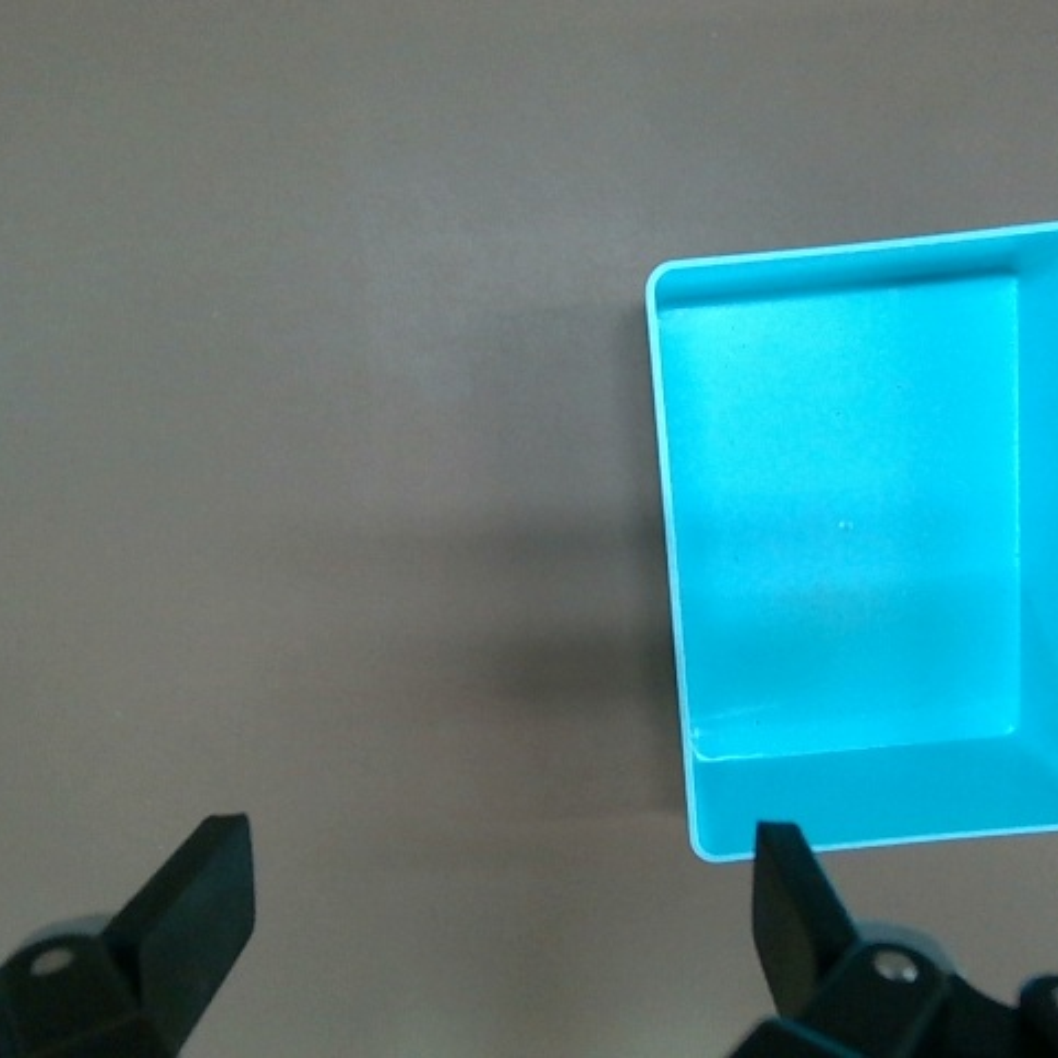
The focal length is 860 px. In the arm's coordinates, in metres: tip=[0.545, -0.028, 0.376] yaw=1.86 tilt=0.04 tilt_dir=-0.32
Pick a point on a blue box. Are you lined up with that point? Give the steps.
Blue box: at (898, 419)
Going straight down, the gripper lands at: (558, 538)
Error right in the picture ≈ 0.208 m
Error up in the picture ≈ 0.073 m
Picture right, in the arm's axes = (cos(yaw), sin(yaw)) = (cos(1.86), sin(1.86)) = (-0.285, 0.958)
Picture up, in the arm's axes = (-sin(yaw), cos(yaw)) = (-0.958, -0.285)
Move = error right · picture right + error up · picture up = 0.208 · (-0.285, 0.958) + 0.073 · (-0.958, -0.285) = (-0.129, 0.178) m
Goal = tip + move = (0.545, -0.028) + (-0.129, 0.178) = (0.416, 0.150) m
Length of the move = √((-0.129)² + 0.178²) = 0.220 m
Lined up (within 0.02 m)? 0.220 ≥ 0.02, so no
